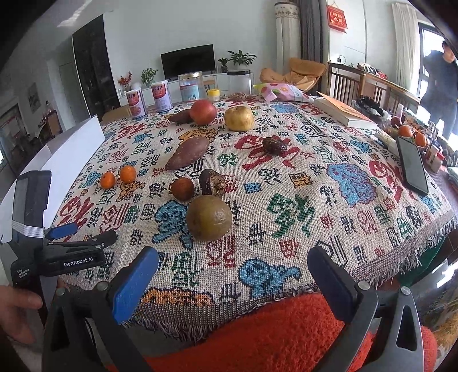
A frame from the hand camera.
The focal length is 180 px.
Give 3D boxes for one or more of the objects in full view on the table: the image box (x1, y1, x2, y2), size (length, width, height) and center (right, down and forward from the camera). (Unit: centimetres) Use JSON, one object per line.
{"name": "brown round fruit", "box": [186, 195, 232, 242], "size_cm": [4.0, 3.9, 4.4], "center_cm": [-2.0, 4.0, 17.9]}

